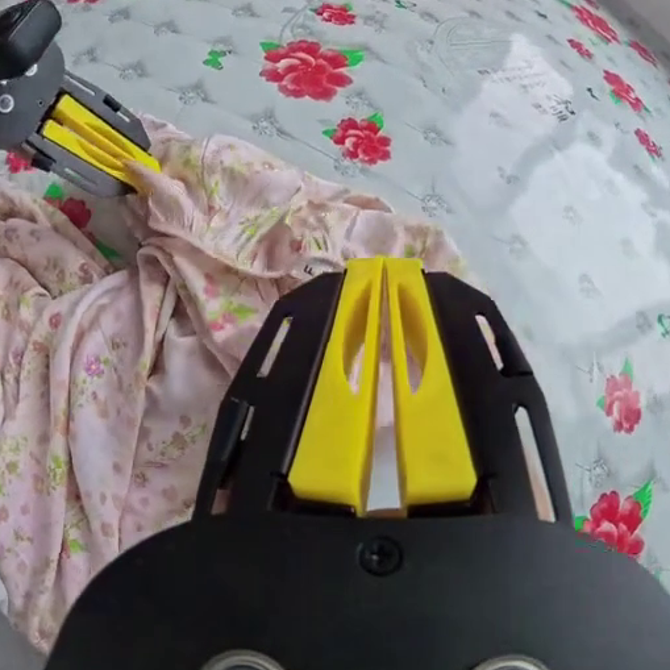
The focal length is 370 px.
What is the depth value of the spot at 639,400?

It's roughly 15.5 in from the lens.

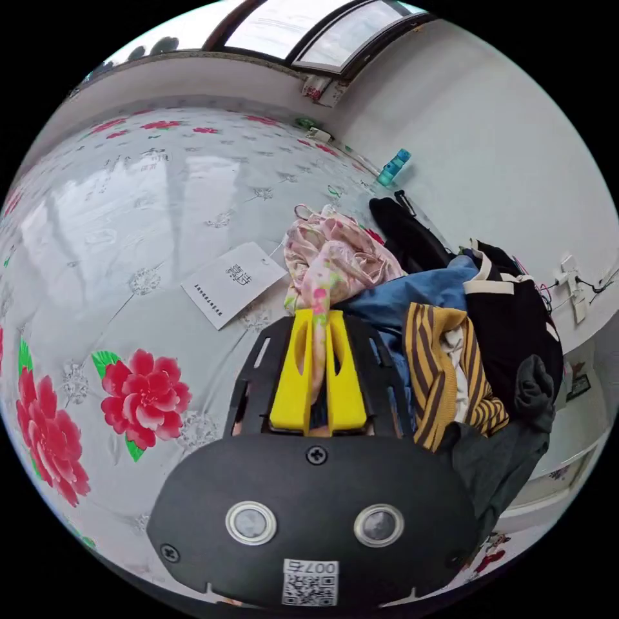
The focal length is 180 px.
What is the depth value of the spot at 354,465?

It's roughly 1.6 in from the lens.

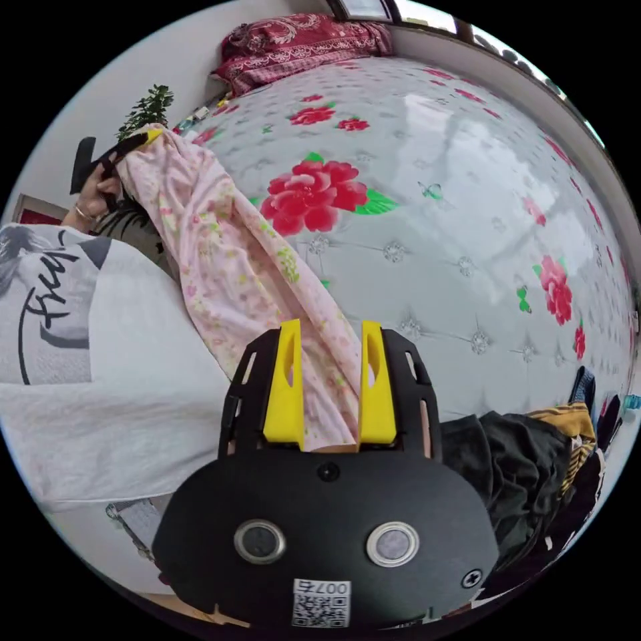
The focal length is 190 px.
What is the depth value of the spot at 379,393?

It's roughly 2.8 in from the lens.

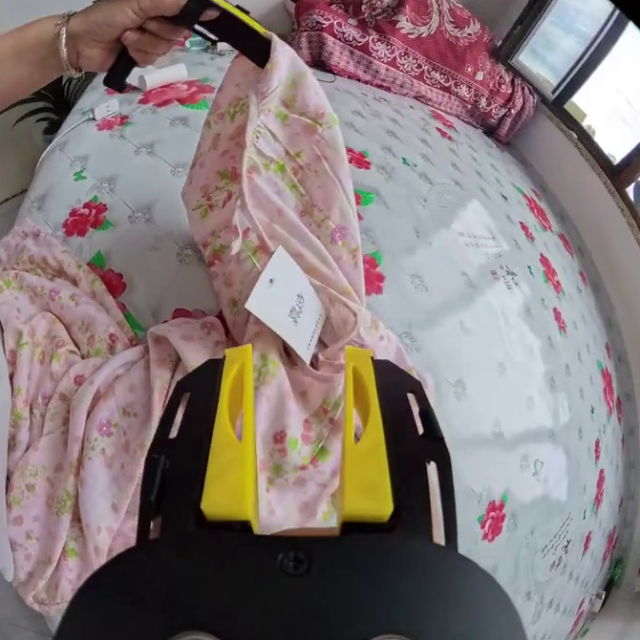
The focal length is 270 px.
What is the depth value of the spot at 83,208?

It's roughly 12.3 in from the lens.

